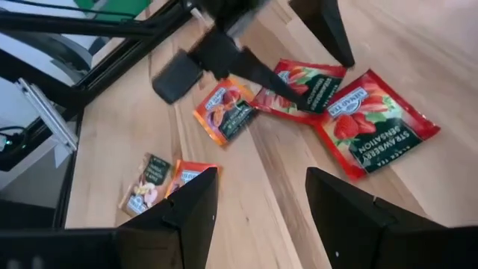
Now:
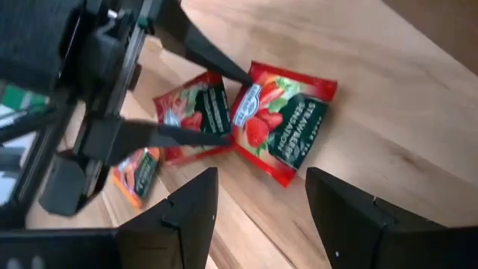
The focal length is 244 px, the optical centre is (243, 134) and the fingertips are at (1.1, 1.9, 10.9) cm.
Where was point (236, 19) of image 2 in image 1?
[385, 25]
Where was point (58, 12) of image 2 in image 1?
out of view
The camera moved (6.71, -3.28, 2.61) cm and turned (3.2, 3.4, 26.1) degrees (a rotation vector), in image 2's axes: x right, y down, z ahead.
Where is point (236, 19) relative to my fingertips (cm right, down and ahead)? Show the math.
Match in image 1: (385, 25)
Lens distortion: small
Corrected for the turn = (385, 25) rotated by (-3.2, -3.4, -26.1) degrees = (308, -2)
Disparity in x = 308 - 236 = 72 px
Pixels from centre = 308 - 243 = 65 px
Depth = (focal length * move right - pixels from centre * move ahead) / disparity = (244 * 6.71 - 65 * 2.61) / 72 = (1637.24 - 169.65) / 72 = 1467.59 / 72 = 20.4 cm
Right of the camera = (x - centre x) * depth / focal length = (236 - 243) * 20.4 / 244 = -0.6 cm
Down from the camera = (y - centre y) * depth / focal length = (19 - 134) * 20.4 / 244 = -9.6 cm
From the fingertips = (right, down, depth) - fingertips = (-0.6, -9.6, 20.4) - (1.1, 1.9, 10.9) = (-1.7, -11.5, 9.5) cm
Between the fingers? no
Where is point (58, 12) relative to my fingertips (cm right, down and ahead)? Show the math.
Match in image 1: out of view, so can't triangulate
Depth by eye ≈ 9.1 cm
Right of the camera = (x - centre x) * depth / focal length = (58 - 243) * 9.1 / 244 = -6.9 cm
Down from the camera = (y - centre y) * depth / focal length = (12 - 134) * 9.1 / 244 = -4.5 cm
From the fingertips = (right, down, depth) - fingertips = (-6.9, -4.5, 9.1) - (1.1, 1.9, 10.9) = (-8.0, -6.4, -1.8) cm
Between the fingers? no
